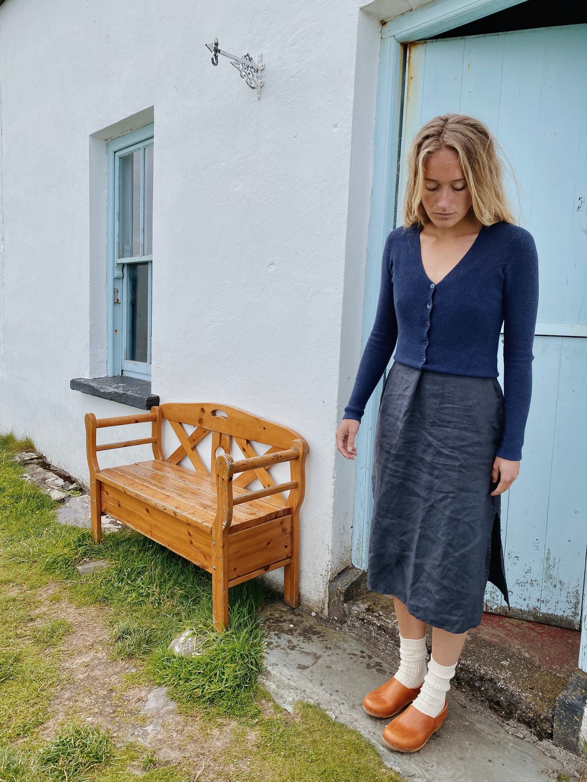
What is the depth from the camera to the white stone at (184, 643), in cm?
224.4
